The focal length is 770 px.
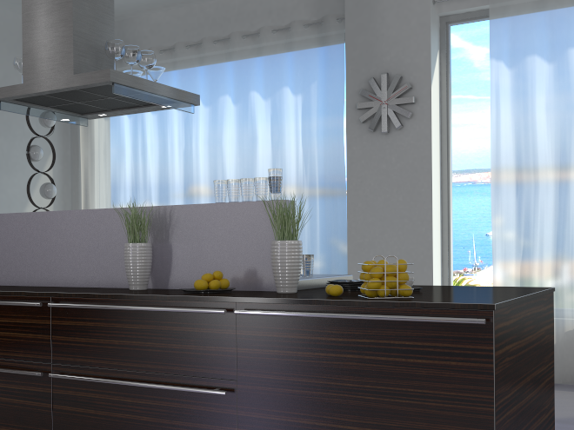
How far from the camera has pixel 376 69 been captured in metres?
6.65

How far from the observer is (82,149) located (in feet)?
27.0

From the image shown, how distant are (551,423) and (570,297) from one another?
2320 millimetres

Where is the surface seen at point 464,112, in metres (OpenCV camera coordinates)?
(1.47, -0.85, 6.57)

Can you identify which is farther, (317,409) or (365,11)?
(365,11)

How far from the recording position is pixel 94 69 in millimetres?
4677

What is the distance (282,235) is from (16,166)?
16.4 feet

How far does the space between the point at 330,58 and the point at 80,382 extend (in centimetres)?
411

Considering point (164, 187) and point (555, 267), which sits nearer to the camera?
point (555, 267)

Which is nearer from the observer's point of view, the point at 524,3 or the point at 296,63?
the point at 524,3

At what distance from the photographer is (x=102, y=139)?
814 cm

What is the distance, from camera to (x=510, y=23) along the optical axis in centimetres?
619

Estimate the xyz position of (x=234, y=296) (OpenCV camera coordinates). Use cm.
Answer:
(-23, 36, 335)

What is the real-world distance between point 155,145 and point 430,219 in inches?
116

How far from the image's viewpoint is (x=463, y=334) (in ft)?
9.38

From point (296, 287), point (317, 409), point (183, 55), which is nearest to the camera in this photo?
point (317, 409)

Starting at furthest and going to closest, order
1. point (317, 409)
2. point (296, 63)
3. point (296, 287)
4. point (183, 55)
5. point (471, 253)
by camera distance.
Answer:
point (183, 55) → point (296, 63) → point (471, 253) → point (296, 287) → point (317, 409)

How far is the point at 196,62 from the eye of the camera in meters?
7.65

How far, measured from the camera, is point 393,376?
9.77 feet

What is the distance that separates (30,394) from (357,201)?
140 inches

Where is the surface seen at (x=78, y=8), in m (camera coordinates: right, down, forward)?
(-1.24, -1.23, 4.57)

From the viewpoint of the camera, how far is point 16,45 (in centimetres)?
782

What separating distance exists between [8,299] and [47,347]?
366 millimetres
